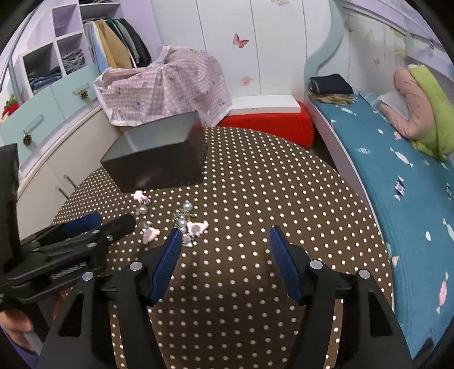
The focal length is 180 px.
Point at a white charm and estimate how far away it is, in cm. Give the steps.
Location: (196, 228)
Edge pixels: (187, 229), (207, 228)
Size in pixels = √((207 - 187)² + (229 - 228)²) = 20 px
True size ≈ 2.2 cm
Depth = focal length × true size / size in pixels = 180 × 2.2 / 20 = 19.8 cm
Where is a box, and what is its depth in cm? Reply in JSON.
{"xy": [163, 153], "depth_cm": 19.8}
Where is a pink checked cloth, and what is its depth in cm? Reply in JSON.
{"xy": [185, 80], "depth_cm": 75.6}
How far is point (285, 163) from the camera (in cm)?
23.5
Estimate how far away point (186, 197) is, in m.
0.223
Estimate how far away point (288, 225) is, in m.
0.170
